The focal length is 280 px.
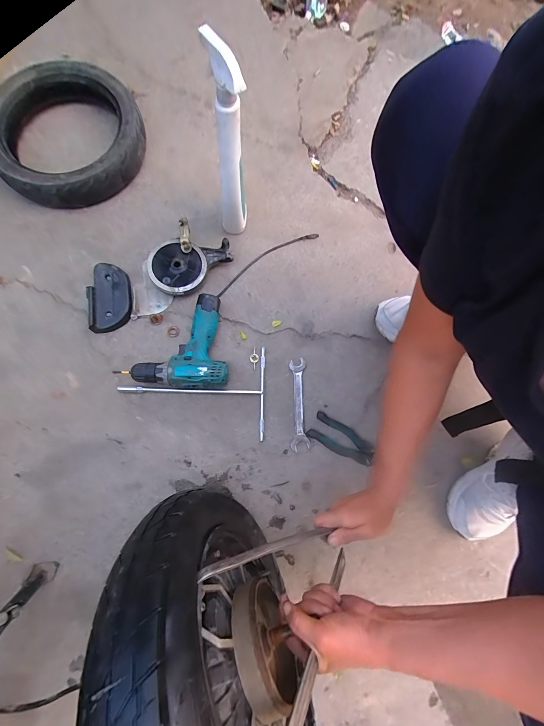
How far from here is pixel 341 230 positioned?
0.70 metres

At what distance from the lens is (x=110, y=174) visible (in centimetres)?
60.8

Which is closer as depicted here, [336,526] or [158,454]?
[336,526]

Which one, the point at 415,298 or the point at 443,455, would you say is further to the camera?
the point at 443,455

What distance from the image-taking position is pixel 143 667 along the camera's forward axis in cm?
18.6

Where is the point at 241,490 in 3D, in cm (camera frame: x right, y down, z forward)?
(-6.1, 25.0, 53.1)

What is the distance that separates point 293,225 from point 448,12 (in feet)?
3.49

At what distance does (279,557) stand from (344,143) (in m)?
1.00

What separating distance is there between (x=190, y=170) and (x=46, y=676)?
41.52 inches

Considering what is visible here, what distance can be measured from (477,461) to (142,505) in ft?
2.18

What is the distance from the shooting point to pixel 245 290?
63.6 cm

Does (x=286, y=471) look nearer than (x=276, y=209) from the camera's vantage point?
Yes

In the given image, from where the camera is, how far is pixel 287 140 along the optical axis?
770 mm

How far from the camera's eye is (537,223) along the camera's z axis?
17.5 cm

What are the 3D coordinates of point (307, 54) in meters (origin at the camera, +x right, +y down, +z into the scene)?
(0.101, -0.901, 0.887)

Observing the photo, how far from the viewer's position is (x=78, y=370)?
55.8cm

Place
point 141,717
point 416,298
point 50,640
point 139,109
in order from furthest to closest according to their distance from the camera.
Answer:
1. point 139,109
2. point 50,640
3. point 416,298
4. point 141,717

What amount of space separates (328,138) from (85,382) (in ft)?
2.81

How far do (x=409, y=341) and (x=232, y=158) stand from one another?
0.44 meters

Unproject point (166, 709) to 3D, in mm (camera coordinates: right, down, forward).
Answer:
(-73, 238, 177)

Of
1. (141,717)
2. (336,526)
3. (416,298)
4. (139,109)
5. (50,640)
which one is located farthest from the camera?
(139,109)

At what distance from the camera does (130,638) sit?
0.649 ft

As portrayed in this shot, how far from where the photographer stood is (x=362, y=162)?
0.76 meters
